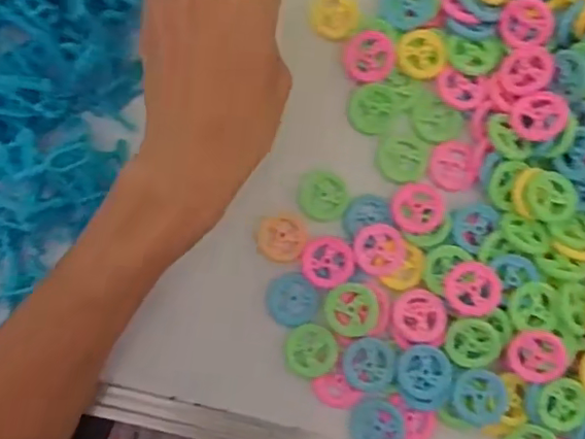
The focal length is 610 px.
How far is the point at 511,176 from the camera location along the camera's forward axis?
1.182 feet

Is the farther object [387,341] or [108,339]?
[387,341]

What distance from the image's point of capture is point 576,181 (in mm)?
356

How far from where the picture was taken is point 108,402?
0.370m

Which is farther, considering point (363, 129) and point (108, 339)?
point (363, 129)

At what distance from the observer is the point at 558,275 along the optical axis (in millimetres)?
346

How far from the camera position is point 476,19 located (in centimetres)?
36.6

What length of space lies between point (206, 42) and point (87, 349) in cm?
15.3

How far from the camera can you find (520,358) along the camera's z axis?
34.2 centimetres

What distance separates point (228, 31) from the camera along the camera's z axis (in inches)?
10.76

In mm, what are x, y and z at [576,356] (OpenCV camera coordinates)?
(159, 77, 346)

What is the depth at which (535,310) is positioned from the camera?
1.117ft

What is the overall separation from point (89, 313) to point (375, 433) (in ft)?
0.558

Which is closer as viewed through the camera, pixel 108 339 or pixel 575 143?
pixel 108 339

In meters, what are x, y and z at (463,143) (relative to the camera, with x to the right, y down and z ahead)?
(0.101, -0.045, 0.364)

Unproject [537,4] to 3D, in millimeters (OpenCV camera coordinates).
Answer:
(140, -123, 354)

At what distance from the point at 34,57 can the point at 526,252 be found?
0.299m

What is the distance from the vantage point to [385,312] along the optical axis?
0.348 metres

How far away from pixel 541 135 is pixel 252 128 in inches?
6.82

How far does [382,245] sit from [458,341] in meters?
0.068

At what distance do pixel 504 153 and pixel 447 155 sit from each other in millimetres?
32
